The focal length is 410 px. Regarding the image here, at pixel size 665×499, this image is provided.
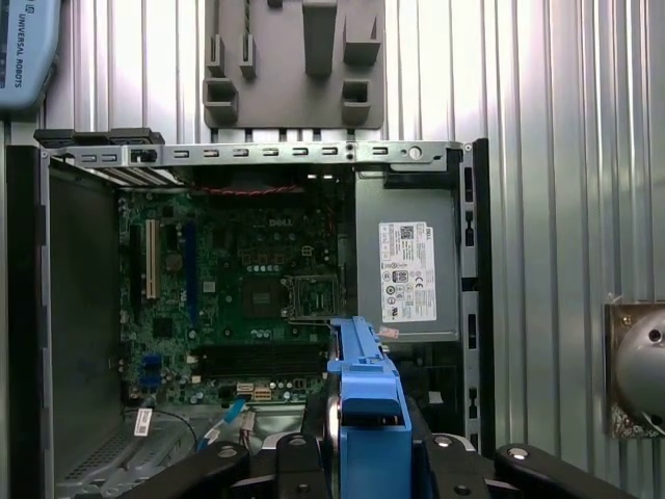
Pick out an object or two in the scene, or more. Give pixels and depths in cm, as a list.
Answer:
- bracket (365, 417): 12.2 cm

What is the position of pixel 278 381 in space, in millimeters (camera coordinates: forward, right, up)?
(450, -59, -138)

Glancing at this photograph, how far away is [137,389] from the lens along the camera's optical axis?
44.8 centimetres

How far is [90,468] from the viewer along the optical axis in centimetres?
35.3

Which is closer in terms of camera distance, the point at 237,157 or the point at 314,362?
the point at 237,157

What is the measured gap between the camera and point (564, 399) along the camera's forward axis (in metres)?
0.483

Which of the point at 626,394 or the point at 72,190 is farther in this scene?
the point at 626,394

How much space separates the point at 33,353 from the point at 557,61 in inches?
24.04

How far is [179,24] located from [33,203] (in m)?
0.297

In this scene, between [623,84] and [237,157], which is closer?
[237,157]

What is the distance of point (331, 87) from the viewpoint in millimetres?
476

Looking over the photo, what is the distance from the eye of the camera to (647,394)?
44.5 cm

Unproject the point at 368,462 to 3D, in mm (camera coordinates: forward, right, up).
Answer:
(117, 10, -59)

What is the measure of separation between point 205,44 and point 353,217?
0.293 meters

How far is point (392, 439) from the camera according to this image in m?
0.117

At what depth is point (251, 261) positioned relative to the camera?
45.5 cm

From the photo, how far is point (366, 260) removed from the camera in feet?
1.050

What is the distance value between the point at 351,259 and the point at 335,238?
9.1 centimetres
